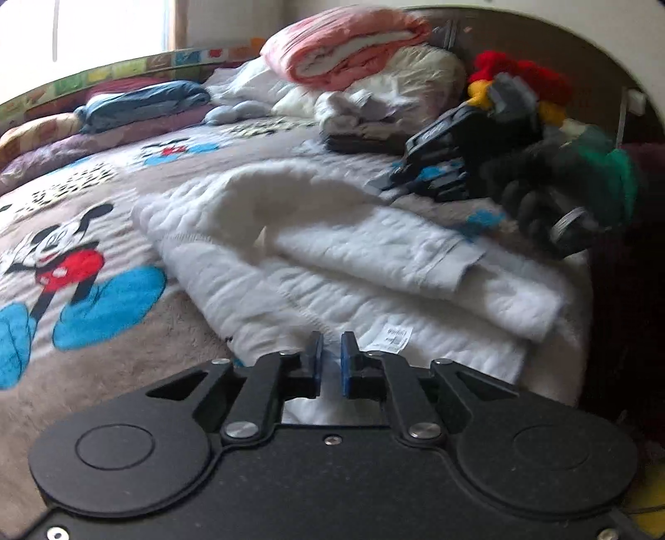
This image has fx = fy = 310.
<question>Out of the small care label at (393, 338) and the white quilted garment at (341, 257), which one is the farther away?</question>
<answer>The white quilted garment.</answer>
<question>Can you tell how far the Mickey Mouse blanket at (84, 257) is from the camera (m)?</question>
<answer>0.234 metres.</answer>
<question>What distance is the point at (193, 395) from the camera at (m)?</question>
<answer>0.069 metres.</answer>
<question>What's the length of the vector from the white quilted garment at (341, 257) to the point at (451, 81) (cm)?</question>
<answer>94.1 centimetres.</answer>
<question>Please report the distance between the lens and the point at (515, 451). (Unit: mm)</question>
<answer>47 millimetres.</answer>
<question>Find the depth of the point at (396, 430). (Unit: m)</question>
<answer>0.061 metres.</answer>
